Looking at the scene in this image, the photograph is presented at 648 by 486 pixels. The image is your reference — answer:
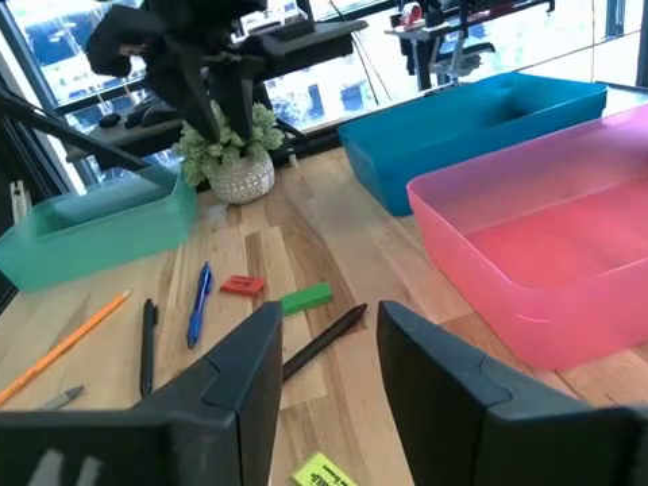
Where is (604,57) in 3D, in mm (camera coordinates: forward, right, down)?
(3434, 2106, -1404)

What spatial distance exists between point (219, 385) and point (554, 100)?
59.3 cm

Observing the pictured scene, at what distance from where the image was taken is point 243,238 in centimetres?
52.5

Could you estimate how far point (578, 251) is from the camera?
1.180 feet

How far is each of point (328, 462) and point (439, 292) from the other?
16.8 cm

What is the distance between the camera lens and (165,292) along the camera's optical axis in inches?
18.04

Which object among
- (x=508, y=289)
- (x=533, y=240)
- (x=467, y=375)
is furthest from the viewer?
(x=533, y=240)

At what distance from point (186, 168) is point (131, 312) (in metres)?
0.22

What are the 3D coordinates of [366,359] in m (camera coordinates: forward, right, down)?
(0.310, 0.029, 0.082)

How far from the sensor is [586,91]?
482mm

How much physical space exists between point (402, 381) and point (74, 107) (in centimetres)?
391.3

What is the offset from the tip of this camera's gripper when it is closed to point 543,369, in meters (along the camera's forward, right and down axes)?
(0.160, 0.127, 0.057)

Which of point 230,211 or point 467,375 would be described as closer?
point 467,375

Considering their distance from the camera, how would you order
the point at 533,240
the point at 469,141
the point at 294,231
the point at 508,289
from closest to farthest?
the point at 508,289
the point at 533,240
the point at 469,141
the point at 294,231

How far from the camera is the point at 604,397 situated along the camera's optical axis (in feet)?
0.81

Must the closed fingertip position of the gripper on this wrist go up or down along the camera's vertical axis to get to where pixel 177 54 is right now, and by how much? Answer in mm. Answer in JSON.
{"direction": "up", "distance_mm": 166}

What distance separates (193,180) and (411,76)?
3010 millimetres

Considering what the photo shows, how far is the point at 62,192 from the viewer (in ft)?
2.29

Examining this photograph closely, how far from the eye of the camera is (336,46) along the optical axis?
3.855 ft

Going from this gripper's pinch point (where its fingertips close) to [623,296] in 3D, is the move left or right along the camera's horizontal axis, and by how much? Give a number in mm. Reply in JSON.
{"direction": "right", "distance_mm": 154}

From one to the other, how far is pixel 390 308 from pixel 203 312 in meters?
0.34

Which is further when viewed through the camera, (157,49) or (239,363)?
(157,49)

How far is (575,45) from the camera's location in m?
3.36

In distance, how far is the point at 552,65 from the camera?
3417 mm

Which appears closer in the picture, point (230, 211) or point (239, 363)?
point (239, 363)

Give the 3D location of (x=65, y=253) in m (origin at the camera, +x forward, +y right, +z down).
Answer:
(0.525, -0.324, 0.013)

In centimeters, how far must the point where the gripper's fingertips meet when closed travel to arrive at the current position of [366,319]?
24.3
